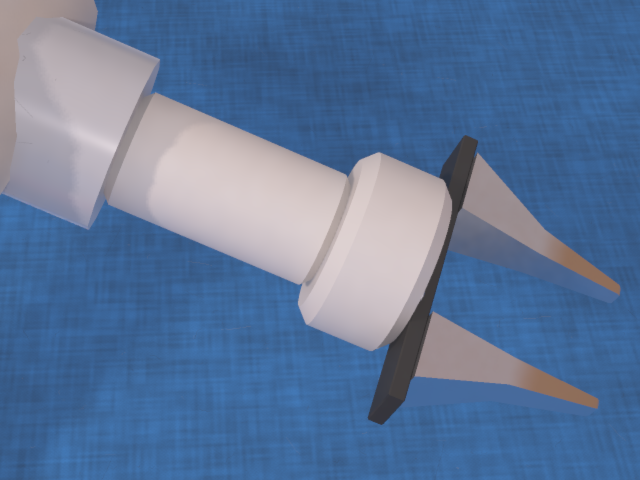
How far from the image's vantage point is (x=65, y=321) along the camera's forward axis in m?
0.902

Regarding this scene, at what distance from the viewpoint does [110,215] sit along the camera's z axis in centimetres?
97.7

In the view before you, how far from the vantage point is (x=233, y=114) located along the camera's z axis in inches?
41.92

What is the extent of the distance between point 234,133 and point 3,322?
1.568 ft

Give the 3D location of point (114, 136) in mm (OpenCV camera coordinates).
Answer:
(-67, -34, 442)

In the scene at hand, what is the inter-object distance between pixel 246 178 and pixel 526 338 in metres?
0.484

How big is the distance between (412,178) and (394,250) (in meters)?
0.030

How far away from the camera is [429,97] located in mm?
1089

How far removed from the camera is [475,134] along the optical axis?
1.057 meters

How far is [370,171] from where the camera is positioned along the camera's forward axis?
463 millimetres

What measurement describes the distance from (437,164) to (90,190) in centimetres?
60.6

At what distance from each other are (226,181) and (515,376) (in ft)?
0.393

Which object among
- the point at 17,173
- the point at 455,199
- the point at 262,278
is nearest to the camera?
the point at 17,173

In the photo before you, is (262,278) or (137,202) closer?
(137,202)

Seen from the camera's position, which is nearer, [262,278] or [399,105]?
[262,278]

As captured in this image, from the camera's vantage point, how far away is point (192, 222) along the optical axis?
0.462 meters

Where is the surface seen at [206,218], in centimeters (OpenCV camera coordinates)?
(-3.8, -0.7, 46.0)

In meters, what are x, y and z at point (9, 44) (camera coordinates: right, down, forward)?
(-0.101, -0.063, 0.439)

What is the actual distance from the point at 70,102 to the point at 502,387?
0.174 meters

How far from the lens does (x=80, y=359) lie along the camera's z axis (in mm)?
879

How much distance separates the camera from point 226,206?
458 millimetres

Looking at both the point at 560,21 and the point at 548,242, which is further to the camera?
the point at 560,21

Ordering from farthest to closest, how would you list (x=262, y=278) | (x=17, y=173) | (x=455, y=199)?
(x=262, y=278) > (x=455, y=199) > (x=17, y=173)
